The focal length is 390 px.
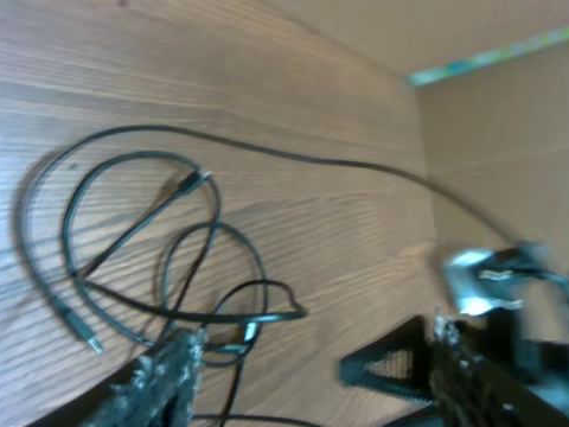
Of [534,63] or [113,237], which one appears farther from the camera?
[534,63]

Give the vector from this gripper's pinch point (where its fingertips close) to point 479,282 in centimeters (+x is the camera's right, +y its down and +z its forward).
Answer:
(10.6, 0.7, 12.1)

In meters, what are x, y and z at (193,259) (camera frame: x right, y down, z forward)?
(-0.083, 0.042, 0.367)

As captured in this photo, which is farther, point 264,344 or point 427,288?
point 427,288

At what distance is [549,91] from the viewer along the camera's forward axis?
0.754m

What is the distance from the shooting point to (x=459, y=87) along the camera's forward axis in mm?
861

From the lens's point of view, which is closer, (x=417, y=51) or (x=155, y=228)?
(x=155, y=228)

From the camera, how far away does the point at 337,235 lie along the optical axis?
1.839ft

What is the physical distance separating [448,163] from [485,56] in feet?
0.798

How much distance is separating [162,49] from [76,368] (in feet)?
0.915

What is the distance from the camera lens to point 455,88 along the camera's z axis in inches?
34.11

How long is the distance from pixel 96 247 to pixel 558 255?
0.863m

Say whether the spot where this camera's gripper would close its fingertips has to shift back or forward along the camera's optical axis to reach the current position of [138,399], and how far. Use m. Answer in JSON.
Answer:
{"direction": "back", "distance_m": 0.026}

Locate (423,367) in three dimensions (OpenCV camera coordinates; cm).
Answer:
(10.1, 11.2, 27.0)

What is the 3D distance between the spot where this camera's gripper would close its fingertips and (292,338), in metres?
0.380

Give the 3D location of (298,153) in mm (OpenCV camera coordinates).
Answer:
(19, -80, 514)

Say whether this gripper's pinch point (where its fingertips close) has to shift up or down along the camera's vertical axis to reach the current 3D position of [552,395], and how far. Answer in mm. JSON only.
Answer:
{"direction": "down", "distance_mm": 73}

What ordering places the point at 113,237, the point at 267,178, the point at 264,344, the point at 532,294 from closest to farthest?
the point at 113,237, the point at 264,344, the point at 267,178, the point at 532,294

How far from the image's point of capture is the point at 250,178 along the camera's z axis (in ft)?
1.443

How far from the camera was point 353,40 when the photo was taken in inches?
25.48

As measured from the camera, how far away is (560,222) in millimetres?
759

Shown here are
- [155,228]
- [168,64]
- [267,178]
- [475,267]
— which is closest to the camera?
[475,267]

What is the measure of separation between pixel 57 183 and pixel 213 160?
0.487ft

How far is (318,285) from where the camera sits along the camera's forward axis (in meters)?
0.511

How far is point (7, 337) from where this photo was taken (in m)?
0.254

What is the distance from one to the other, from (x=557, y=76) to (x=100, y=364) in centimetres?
92.1

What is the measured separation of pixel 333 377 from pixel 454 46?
64.3 cm
